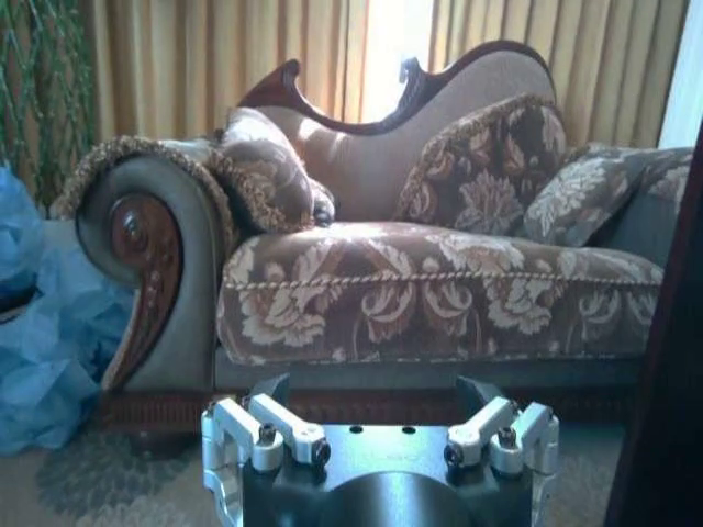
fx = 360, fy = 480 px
Taking depth into account, what's the distance between the spot at pixel <159, 159> and the spot at pixel <330, 418>?
1. 88.3 inches
2. 47.0 inches
3. 166.0 inches
4. 25.0 inches
Answer: 4. 25.0 inches
Under 100 inches from the camera, the spot at pixel <497, 92>?
1. Yes
2. No
Answer: 1. Yes
Compute the depth of the spot at pixel <617, 260> in camera coordinates.
1. 19.3 inches
2. 41.2 inches
Answer: 2. 41.2 inches
Farther one, the spot at pixel <159, 159> or the spot at pixel <330, 418>?
1. the spot at pixel <159, 159>
2. the spot at pixel <330, 418>
Answer: 2. the spot at pixel <330, 418>
The spot at pixel <230, 356> — depth?
1. 33.2 inches
2. 17.7 inches
3. 9.5 inches
4. 5.1 inches
Answer: 1. 33.2 inches
